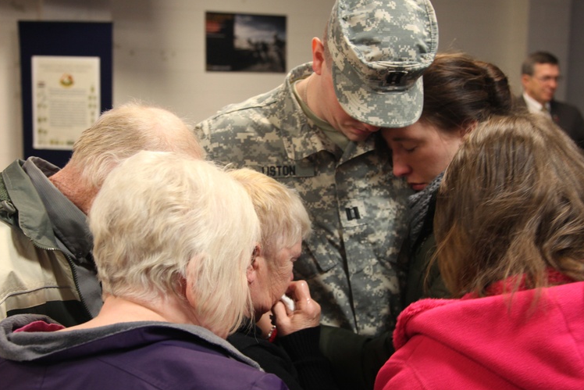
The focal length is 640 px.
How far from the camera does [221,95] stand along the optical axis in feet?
14.2

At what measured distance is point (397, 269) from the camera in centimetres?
189

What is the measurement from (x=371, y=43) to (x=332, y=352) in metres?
0.81

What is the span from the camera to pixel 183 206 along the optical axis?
1025 millimetres

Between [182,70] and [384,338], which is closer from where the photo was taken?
[384,338]

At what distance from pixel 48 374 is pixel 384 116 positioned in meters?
1.03

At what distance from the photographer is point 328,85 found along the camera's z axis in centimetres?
176

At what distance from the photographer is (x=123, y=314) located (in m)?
1.00

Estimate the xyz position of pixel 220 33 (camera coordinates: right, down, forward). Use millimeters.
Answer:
(-471, -1059, 4270)

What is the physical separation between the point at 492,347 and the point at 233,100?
139 inches

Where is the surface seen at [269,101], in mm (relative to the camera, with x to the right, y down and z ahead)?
(-68, -285, 1986)

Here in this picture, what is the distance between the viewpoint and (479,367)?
99cm

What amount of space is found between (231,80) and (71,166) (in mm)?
2888

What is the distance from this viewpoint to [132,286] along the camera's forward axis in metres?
1.03

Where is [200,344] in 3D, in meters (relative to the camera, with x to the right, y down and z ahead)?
(-0.14, 0.23, 0.99)

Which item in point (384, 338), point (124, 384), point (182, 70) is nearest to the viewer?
point (124, 384)

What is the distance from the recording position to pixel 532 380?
93cm

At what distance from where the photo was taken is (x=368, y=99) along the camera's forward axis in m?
1.65

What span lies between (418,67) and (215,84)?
2840mm

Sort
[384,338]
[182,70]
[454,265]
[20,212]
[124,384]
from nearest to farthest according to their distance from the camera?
[124,384] → [454,265] → [20,212] → [384,338] → [182,70]

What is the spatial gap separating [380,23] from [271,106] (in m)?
0.48

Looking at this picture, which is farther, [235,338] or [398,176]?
[398,176]
